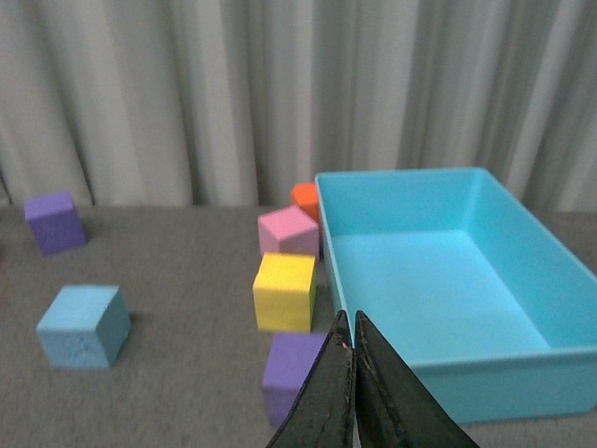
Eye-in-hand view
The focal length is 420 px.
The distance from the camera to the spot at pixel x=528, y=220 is 48 cm.
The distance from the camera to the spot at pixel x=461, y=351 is 43 cm.
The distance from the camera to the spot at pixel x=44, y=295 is 52 cm.
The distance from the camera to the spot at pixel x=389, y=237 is 62 cm.
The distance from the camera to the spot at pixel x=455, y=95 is 64 cm.
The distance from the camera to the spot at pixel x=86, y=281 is 54 cm.
